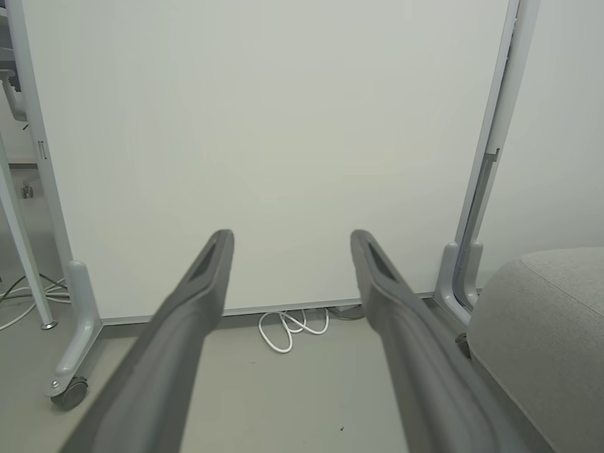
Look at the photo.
Camera distance of pixel (603,224) (centimeters)? Round it. Leave out the unit. 91
Is the distance from the camera to pixel (102,28) smaller than the distance from the camera to pixel (456,282)? Reply YES or NO. YES
Straight-line distance, pixel (340,143) to pixel (603,224) (centimeters)? Round it. Leave out the unit. 90
